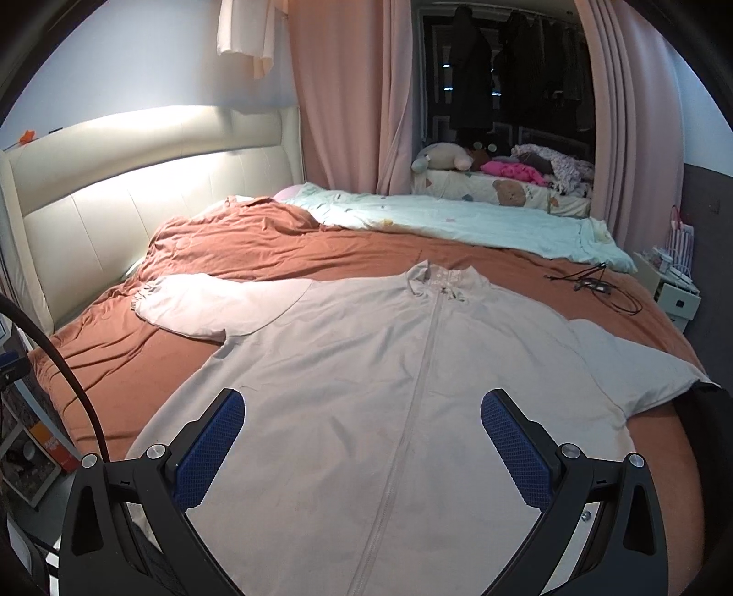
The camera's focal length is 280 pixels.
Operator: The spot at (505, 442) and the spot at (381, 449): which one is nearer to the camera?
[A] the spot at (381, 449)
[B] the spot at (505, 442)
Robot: B
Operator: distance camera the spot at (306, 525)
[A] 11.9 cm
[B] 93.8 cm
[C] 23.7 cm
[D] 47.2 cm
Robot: C
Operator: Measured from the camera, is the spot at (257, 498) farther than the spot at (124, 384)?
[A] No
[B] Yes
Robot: A
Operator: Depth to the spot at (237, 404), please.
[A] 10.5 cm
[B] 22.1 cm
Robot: A
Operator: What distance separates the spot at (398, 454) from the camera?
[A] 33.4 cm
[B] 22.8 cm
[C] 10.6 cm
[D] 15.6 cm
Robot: A
